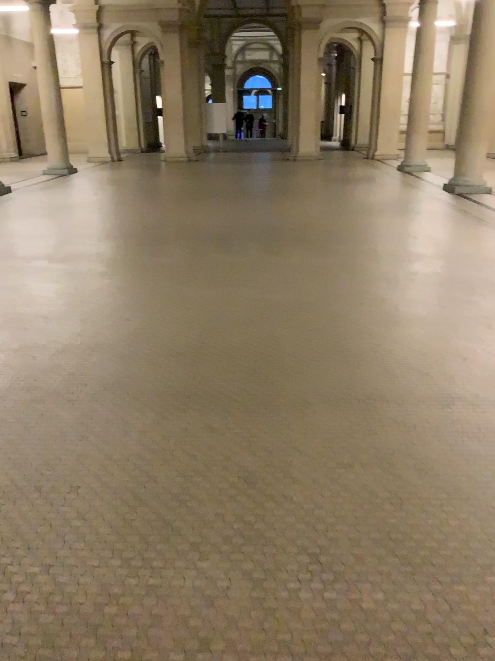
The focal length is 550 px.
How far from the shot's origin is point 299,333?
12.9 ft

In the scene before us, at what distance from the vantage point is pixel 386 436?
8.77ft

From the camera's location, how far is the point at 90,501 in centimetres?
224

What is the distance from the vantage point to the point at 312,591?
1.81 m

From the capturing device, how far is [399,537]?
2041mm

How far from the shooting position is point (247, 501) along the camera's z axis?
2234 mm

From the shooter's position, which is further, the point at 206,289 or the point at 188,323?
the point at 206,289

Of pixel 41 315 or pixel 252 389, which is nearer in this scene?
pixel 252 389

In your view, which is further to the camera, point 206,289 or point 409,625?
point 206,289

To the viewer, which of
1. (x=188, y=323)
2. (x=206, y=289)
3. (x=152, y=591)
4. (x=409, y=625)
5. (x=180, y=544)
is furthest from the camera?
(x=206, y=289)

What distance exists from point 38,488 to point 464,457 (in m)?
1.89

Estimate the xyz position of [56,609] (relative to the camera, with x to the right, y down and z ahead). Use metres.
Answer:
(-0.61, 0.92, 1.75)

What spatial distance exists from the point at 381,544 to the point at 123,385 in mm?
1782

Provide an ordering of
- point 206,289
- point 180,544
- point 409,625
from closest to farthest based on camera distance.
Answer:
point 409,625
point 180,544
point 206,289

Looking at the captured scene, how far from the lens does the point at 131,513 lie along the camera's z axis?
2.16 meters

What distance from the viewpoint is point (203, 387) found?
3.20 m

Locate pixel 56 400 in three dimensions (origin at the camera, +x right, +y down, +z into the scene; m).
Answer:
(-1.06, 0.43, 3.05)

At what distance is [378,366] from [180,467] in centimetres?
154

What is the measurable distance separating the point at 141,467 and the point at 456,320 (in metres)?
2.78

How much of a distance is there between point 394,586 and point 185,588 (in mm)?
698

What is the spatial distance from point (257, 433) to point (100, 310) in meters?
2.21

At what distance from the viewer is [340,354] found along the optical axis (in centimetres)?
361

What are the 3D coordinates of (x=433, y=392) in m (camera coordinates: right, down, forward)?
(1.06, 0.39, 3.11)
